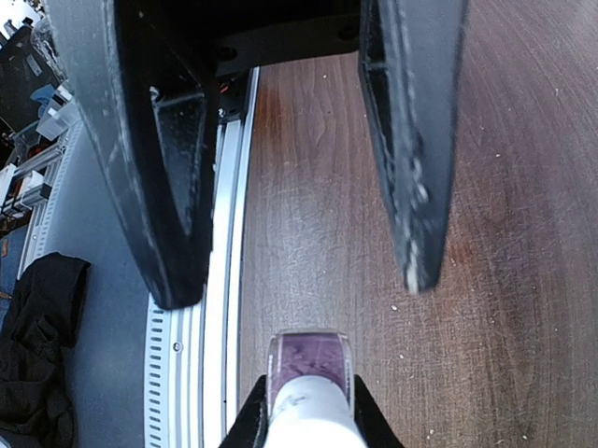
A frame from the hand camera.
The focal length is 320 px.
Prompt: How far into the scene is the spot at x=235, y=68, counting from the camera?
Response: around 9.9 centimetres

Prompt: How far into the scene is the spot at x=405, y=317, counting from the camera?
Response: around 26.7 centimetres

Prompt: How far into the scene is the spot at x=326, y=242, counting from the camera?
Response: around 31.6 centimetres

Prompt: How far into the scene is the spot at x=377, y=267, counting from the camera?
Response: around 29.2 centimetres

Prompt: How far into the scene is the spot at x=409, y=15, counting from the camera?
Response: around 3.7 centimetres

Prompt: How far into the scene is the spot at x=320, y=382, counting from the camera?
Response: around 6.2 centimetres

